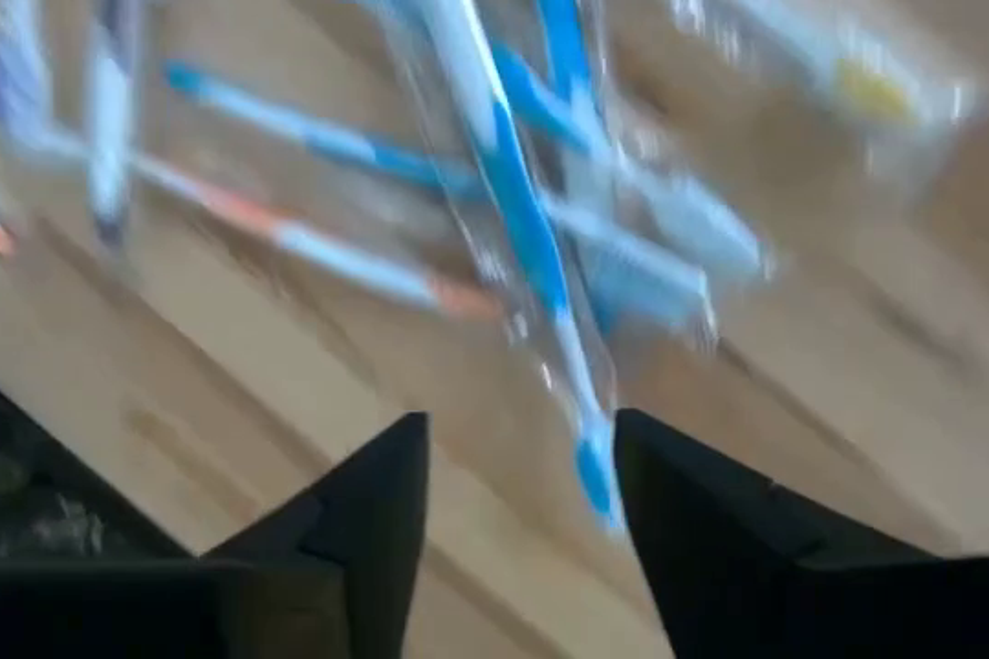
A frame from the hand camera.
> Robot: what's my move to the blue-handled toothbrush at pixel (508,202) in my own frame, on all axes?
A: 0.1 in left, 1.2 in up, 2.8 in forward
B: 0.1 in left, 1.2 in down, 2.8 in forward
A
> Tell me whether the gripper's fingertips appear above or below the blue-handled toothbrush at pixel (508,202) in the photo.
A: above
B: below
B
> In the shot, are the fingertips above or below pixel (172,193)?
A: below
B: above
A
